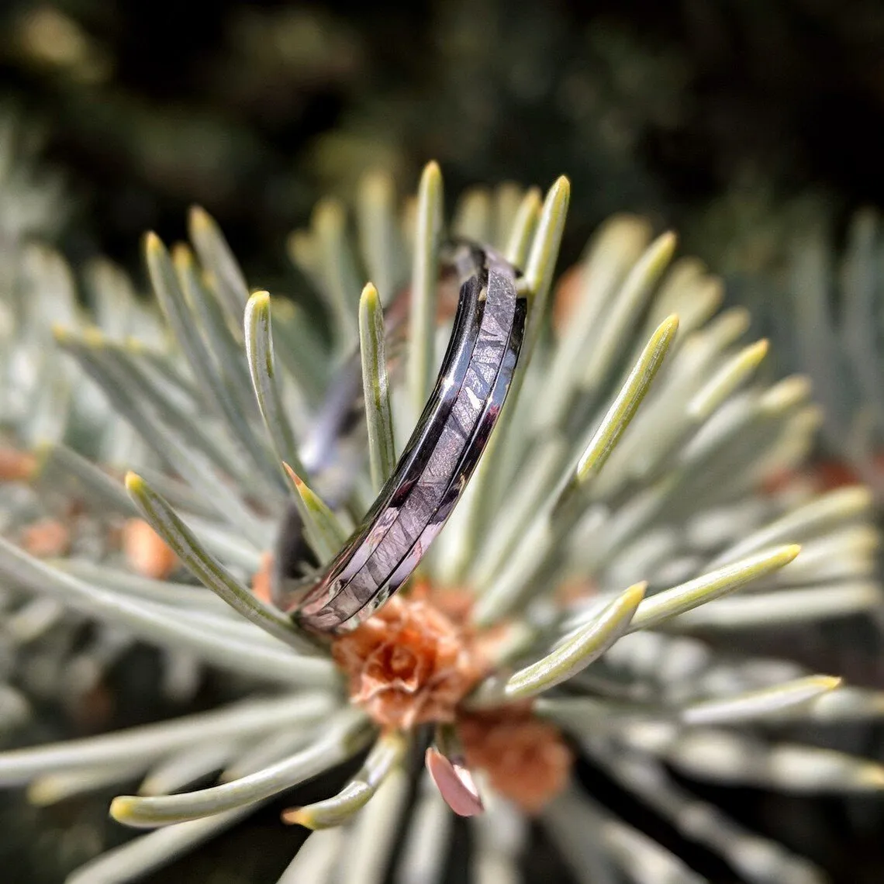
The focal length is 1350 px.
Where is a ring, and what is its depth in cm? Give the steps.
Position in the image: (428, 452)
Edges: (338, 632), (516, 271)
Span in pixels = sqrt((516 - 338)^2 + (632 - 271)^2) = 402 px
True span ≈ 2.0 cm
Depth = focal length * true span / span in pixels = 1350 * 2.0 / 402 = 6.7 cm
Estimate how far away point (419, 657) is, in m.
0.076
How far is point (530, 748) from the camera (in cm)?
8.3
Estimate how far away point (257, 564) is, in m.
0.083
